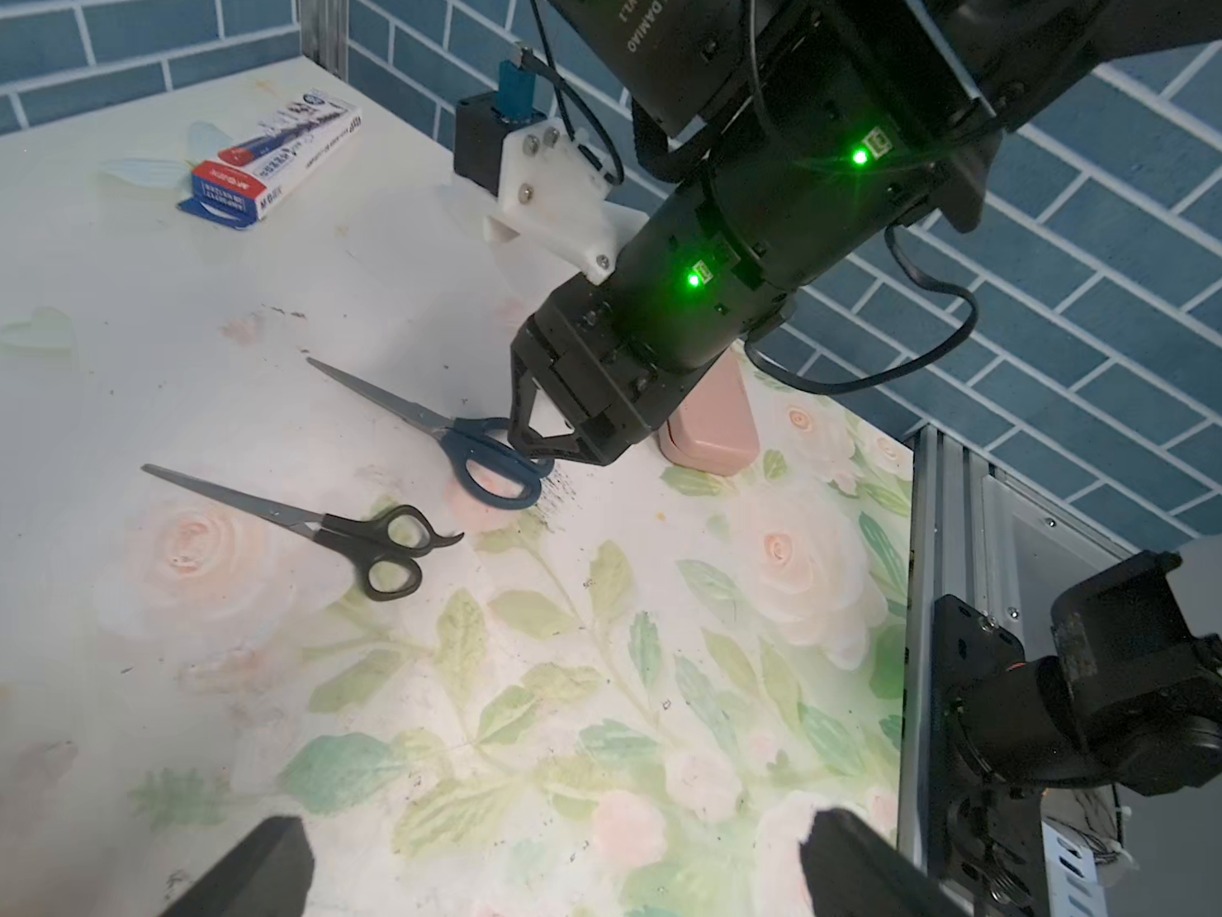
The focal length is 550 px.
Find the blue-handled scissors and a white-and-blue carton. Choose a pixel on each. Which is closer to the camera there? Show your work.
Blue-handled scissors: at (476, 464), depth: about 34.8 cm
White-and-blue carton: at (270, 163), depth: about 41.2 cm
Comparison: 34.8 < 41.2
Answer: blue-handled scissors
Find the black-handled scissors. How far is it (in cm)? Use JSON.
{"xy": [373, 542], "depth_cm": 29.7}
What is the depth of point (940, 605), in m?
0.409
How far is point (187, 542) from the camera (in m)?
0.271
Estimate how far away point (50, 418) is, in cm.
28.0
